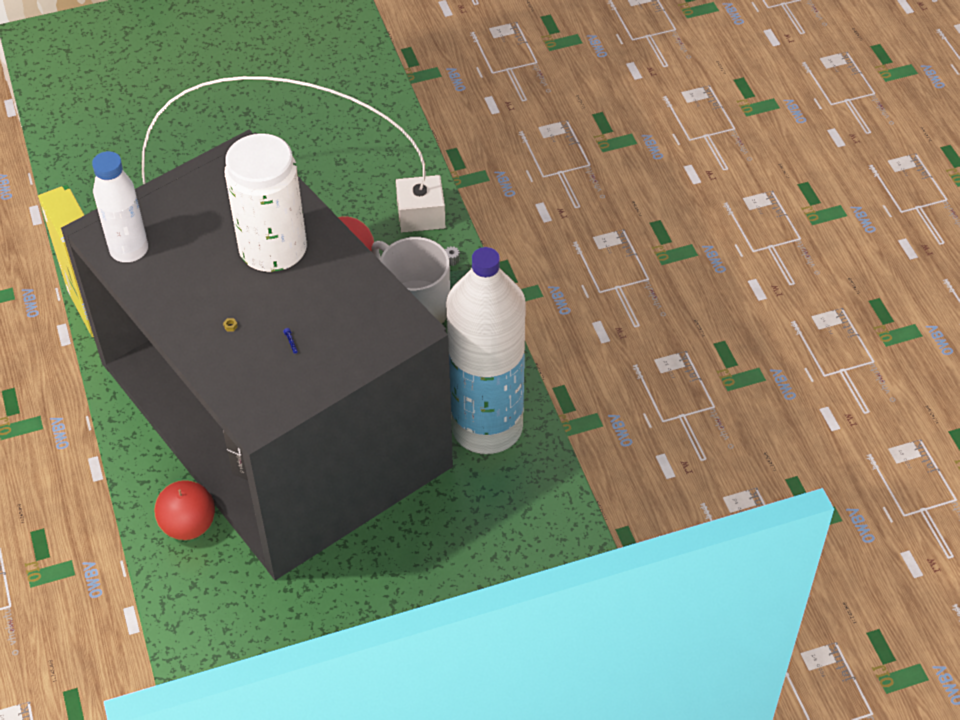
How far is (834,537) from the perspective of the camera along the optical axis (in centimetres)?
298.8

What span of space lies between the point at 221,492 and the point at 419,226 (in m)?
0.478

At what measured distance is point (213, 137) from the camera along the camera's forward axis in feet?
7.848

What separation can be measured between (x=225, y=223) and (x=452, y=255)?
382 millimetres

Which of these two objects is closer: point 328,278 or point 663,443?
point 328,278

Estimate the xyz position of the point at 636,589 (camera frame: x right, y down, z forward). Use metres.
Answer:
(0.120, 0.177, 1.316)

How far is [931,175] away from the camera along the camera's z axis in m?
3.510

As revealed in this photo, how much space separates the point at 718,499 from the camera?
3038mm

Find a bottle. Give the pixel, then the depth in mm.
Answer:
[486, 356], 1911 mm

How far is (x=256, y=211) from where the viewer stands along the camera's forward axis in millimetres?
1820

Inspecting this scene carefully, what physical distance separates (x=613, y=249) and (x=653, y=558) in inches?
84.19

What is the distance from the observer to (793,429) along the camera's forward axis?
3.128 meters

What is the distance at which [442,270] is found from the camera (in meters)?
2.182

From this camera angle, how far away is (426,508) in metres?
2.018

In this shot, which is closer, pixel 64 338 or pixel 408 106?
pixel 408 106

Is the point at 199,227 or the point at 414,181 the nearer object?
the point at 199,227

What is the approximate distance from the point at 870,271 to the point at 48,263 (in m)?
1.620

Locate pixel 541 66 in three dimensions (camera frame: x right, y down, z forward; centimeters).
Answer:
(13.4, -63.7, 371.6)
